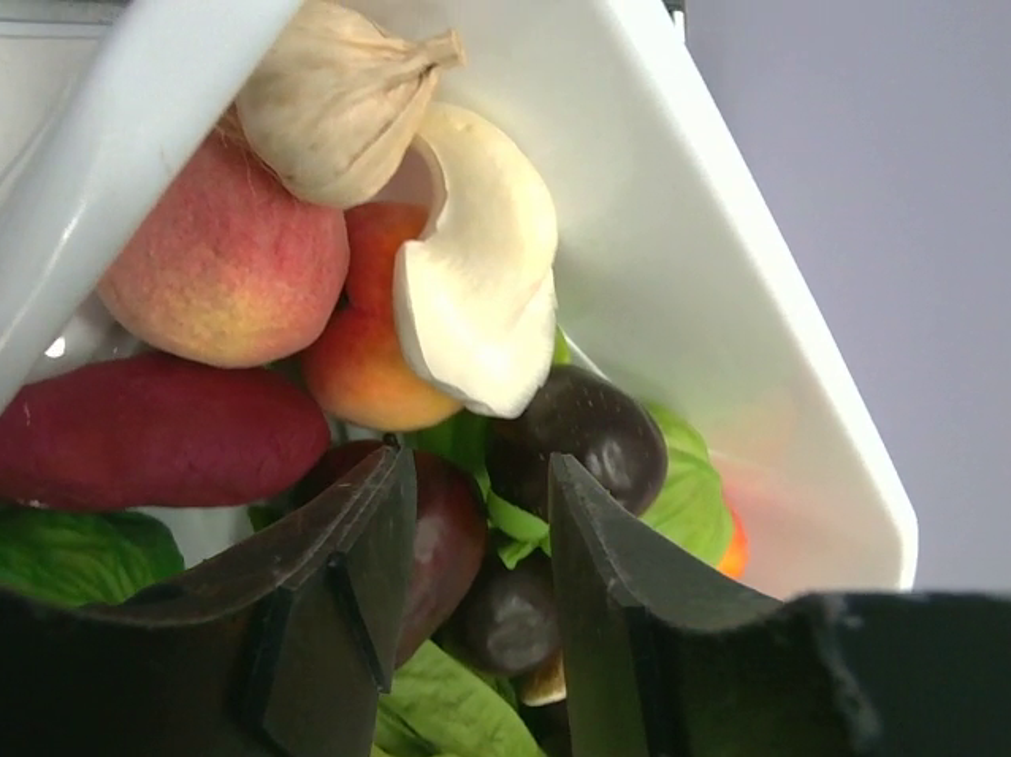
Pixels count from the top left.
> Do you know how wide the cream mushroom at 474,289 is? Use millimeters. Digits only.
47
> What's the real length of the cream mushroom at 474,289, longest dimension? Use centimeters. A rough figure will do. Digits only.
8
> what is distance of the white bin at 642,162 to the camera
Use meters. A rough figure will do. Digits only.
0.19
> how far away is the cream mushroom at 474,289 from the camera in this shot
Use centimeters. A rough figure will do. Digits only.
20
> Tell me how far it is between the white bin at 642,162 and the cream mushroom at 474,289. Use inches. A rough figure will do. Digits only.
2
